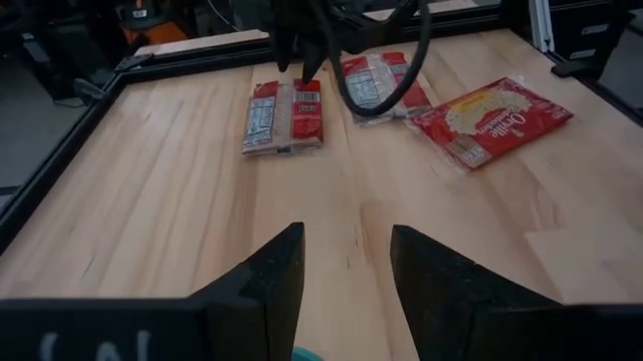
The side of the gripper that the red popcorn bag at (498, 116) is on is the right.
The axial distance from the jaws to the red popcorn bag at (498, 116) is 30 centimeters.
